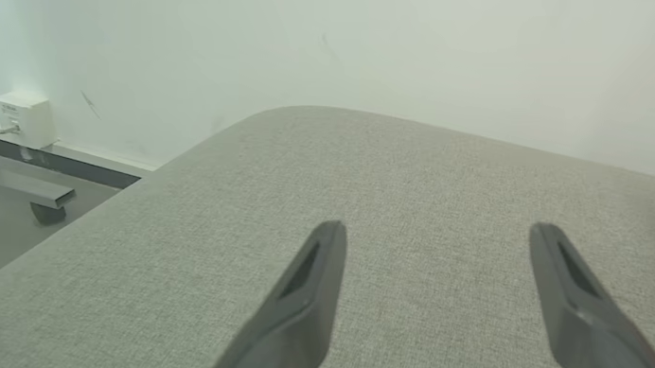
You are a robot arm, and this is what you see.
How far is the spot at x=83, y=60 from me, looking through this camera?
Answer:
913mm
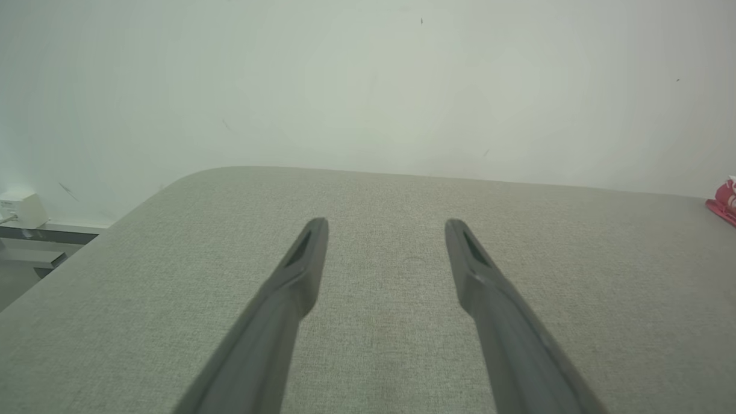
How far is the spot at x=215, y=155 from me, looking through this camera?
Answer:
693mm
